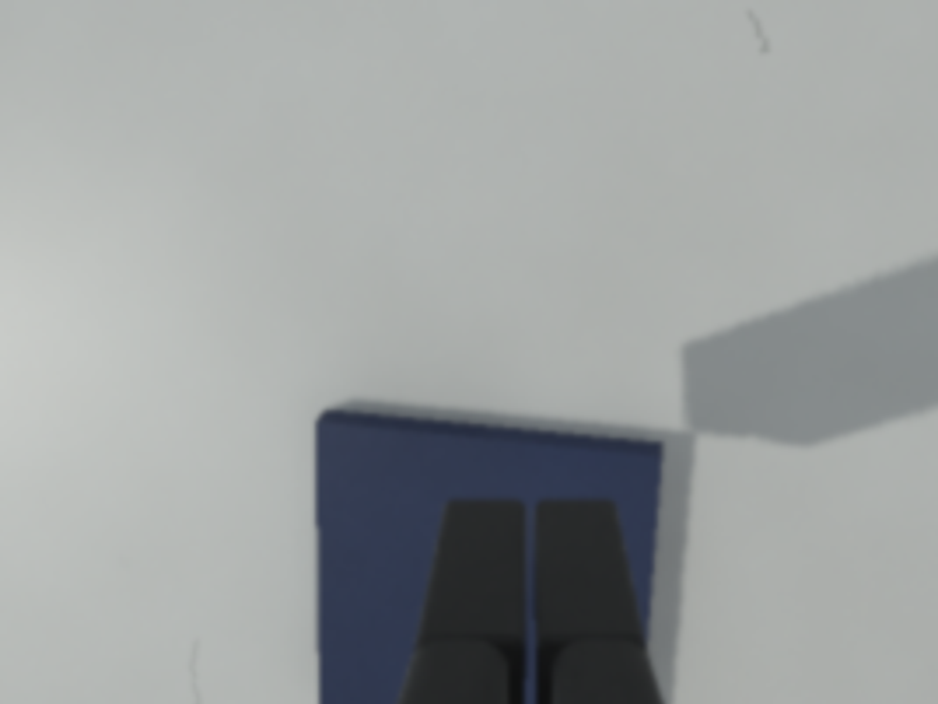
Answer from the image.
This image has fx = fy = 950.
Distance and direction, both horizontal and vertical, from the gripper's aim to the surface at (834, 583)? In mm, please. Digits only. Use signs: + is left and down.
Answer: [-43, 15]
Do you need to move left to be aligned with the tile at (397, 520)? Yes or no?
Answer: yes
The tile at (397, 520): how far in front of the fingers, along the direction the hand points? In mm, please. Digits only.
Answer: 25
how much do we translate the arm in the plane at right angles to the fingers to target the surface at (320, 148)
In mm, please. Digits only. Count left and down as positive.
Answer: [29, -45]
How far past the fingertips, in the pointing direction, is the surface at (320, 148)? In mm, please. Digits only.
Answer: 26
